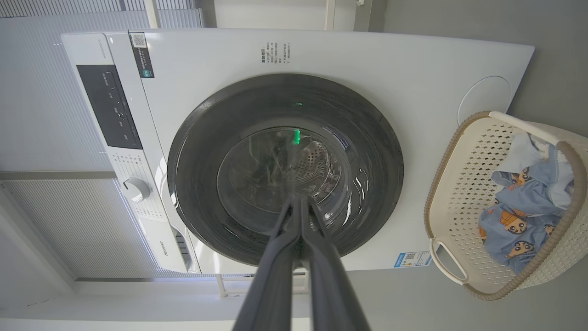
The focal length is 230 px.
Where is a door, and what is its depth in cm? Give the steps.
Location: (193, 156)
Endpoints: (168, 181), (401, 154)
Apparent size = sqrt((401 - 168)**2 + (181 - 154)**2) = 235 px
Real size ~ 43.2 cm
Distance from the camera = focal length * real size / apparent size = 230 * 43.2 / 235 = 42.3 cm
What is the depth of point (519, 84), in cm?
38.2
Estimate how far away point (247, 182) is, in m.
0.502
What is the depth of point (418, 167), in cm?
46.4
